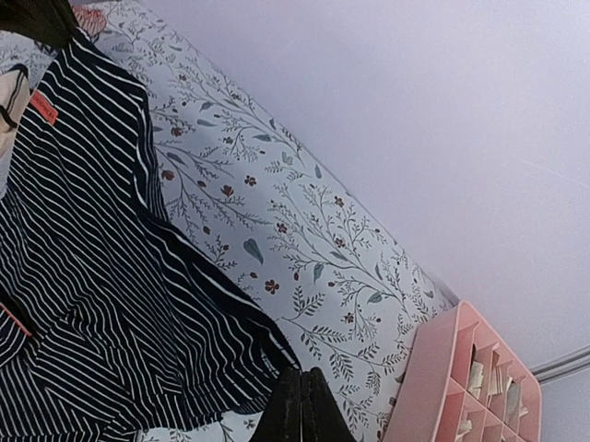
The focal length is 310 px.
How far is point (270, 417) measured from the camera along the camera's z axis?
6.4 centimetres

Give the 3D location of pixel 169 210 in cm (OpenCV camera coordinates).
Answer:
(-13.5, -0.9, 31.4)

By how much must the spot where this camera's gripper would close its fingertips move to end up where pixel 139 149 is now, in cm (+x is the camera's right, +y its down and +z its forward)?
(-8.1, -8.7, 5.0)

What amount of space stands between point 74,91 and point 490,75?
0.417m

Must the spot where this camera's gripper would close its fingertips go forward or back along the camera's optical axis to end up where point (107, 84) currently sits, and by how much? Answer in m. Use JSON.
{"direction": "forward", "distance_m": 0.039}

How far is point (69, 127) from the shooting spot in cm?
14.4

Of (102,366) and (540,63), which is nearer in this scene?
(102,366)

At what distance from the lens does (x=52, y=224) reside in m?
0.174

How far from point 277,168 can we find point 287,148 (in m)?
0.052

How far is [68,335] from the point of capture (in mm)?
183

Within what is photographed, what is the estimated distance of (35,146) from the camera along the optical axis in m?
0.148

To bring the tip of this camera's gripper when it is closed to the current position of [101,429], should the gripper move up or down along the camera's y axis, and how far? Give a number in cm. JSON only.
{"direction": "down", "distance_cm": 10.4}

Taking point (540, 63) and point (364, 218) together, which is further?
point (364, 218)

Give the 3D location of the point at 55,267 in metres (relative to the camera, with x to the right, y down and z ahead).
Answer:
(-0.179, 0.036, 0.184)

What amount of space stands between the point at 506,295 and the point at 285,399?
0.518 meters

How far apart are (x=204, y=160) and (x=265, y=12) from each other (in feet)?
0.831

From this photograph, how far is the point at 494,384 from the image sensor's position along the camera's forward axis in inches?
14.37

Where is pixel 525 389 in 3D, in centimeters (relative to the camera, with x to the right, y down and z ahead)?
(39.8, 29.9, 38.9)

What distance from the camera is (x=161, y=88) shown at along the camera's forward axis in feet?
1.311

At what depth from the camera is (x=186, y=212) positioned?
32.5cm

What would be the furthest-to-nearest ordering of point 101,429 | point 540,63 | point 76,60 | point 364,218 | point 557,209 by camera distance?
point 364,218 → point 557,209 → point 540,63 → point 101,429 → point 76,60

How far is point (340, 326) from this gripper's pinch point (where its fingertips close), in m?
0.274

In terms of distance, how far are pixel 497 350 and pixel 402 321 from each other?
0.172 m

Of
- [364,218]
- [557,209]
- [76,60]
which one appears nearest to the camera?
[76,60]

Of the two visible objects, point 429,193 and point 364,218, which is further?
point 364,218

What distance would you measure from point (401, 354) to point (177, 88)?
1.615 feet

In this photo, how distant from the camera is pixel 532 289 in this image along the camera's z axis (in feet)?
1.334
